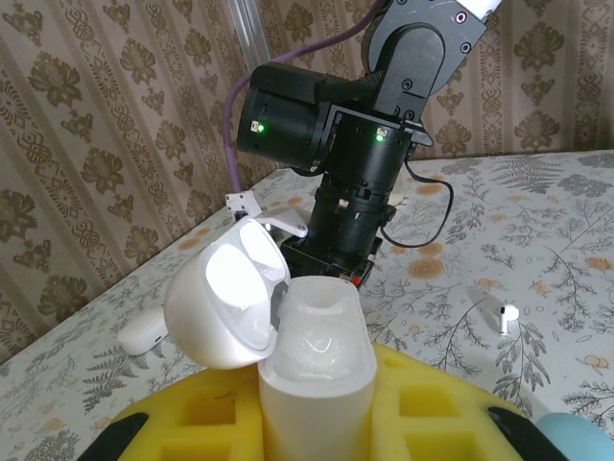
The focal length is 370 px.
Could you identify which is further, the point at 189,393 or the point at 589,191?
the point at 589,191

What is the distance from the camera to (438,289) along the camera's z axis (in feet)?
1.259

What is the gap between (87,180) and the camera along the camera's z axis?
0.556 m

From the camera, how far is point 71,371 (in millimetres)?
414

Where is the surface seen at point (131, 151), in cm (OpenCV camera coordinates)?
(-29.4, -13.2, 61.3)

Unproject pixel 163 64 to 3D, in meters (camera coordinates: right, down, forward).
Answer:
(-0.259, -0.294, 0.656)

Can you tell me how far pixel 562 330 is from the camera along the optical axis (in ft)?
0.993

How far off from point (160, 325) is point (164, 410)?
1.296ft

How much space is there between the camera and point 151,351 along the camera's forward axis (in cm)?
41.2

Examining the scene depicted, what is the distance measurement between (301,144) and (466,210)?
0.329m

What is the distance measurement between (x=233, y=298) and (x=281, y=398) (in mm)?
18

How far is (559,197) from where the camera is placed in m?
0.481

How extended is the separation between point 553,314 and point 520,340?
1.69 inches

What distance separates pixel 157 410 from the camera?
6.2 centimetres

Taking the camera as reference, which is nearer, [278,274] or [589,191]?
[278,274]

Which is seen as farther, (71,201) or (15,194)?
(71,201)

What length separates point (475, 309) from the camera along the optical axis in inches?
13.65
